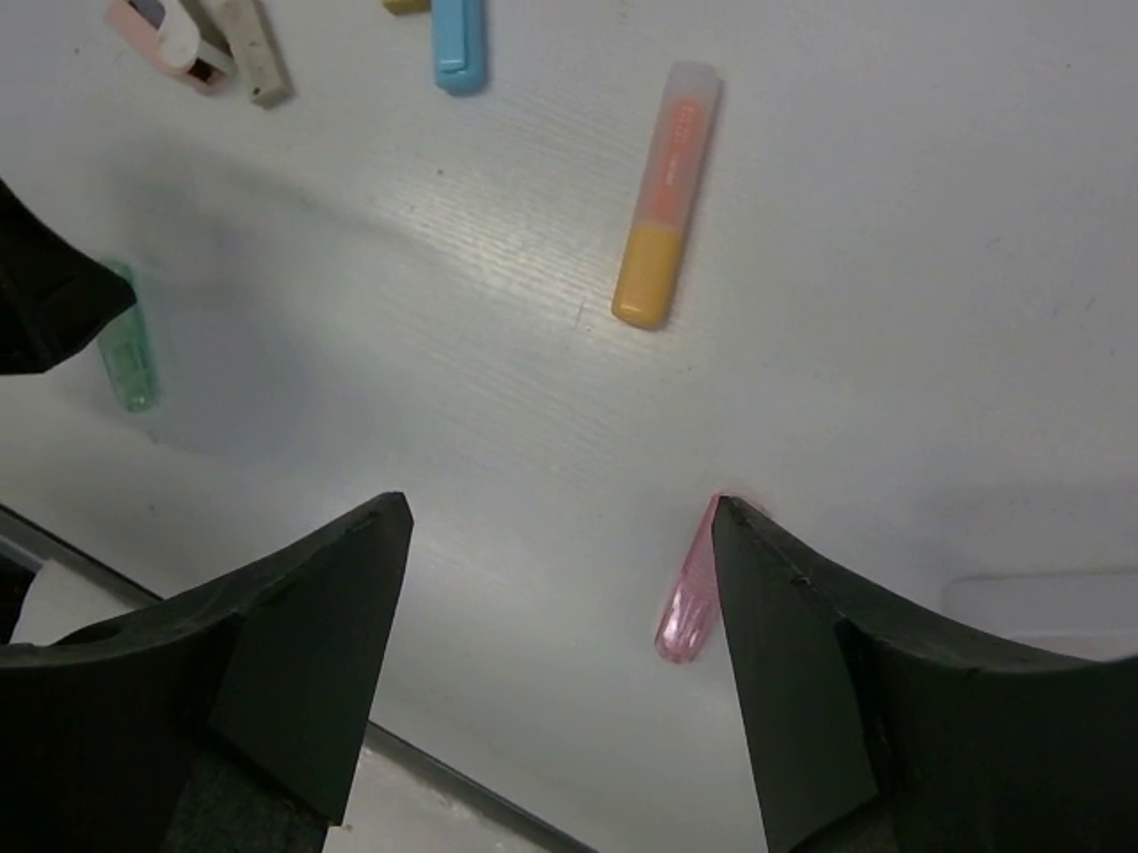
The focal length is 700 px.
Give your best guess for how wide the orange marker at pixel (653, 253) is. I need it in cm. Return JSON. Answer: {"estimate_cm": 2.4}
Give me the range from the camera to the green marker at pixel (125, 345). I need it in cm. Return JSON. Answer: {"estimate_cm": 37.9}
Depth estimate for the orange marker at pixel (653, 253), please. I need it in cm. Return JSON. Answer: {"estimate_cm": 31.0}
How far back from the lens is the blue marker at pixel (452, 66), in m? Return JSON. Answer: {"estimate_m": 0.326}
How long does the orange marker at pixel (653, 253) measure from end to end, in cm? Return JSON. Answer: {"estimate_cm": 12.3}
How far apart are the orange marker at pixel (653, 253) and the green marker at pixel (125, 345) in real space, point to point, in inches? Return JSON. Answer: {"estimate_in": 11.5}
